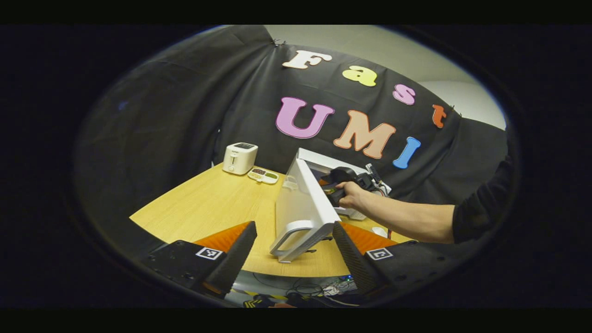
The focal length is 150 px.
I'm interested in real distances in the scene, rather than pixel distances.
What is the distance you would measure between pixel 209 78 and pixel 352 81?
2.560 ft

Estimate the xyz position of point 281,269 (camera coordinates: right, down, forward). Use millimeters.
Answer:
(-32, 275, 273)

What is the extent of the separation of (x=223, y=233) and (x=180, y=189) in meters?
0.430

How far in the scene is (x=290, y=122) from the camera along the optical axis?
806 mm

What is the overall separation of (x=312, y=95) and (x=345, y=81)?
226mm

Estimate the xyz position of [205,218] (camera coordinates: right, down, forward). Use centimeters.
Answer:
(-24.9, 15.9, 33.5)

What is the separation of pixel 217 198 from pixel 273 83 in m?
0.750

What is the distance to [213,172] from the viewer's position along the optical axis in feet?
1.985

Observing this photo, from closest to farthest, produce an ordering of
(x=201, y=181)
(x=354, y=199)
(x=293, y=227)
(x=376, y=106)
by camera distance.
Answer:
1. (x=293, y=227)
2. (x=354, y=199)
3. (x=201, y=181)
4. (x=376, y=106)

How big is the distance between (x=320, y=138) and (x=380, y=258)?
0.808 meters

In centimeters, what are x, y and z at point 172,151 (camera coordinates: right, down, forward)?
(-60.7, -9.3, 54.4)

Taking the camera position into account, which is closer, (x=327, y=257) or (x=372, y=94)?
(x=327, y=257)

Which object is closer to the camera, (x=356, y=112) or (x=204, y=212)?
(x=204, y=212)

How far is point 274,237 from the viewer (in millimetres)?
387

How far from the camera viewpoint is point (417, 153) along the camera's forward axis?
2.539 ft

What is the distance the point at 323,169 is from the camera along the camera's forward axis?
1.684 ft

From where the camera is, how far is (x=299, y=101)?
75.8cm

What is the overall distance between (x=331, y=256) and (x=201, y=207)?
429 millimetres

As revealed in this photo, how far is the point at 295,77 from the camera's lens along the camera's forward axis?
71.0 centimetres

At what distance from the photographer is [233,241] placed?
0.314 feet

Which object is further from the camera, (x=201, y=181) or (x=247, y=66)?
(x=247, y=66)

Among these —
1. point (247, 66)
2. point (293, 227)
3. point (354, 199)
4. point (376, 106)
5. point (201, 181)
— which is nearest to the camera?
point (293, 227)

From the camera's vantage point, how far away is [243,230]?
117mm
